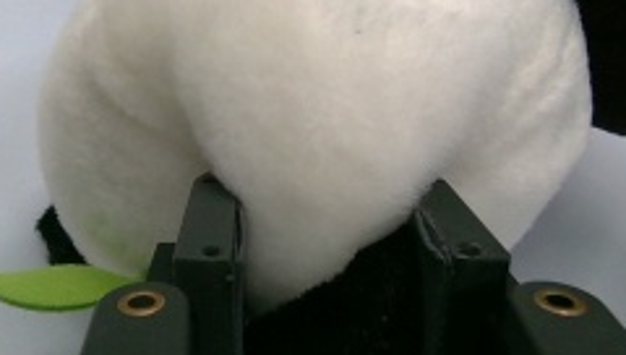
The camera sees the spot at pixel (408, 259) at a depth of 0.09 m.
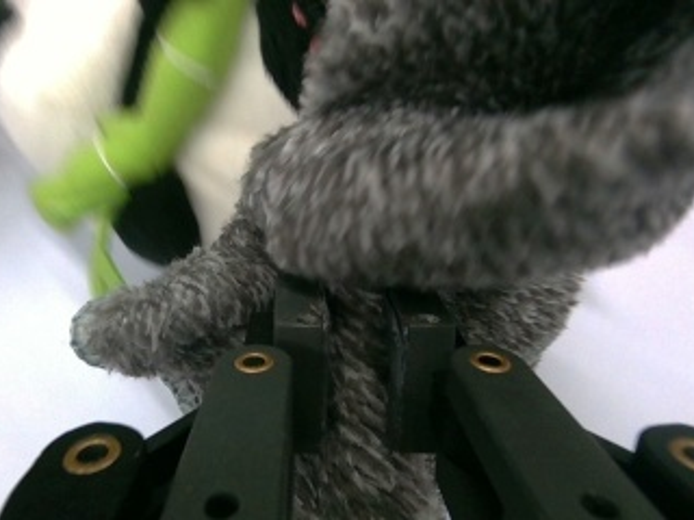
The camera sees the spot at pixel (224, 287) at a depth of 0.09 m.
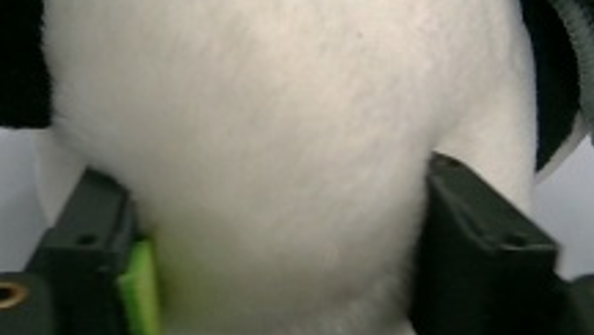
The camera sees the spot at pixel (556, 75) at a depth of 0.17 m.
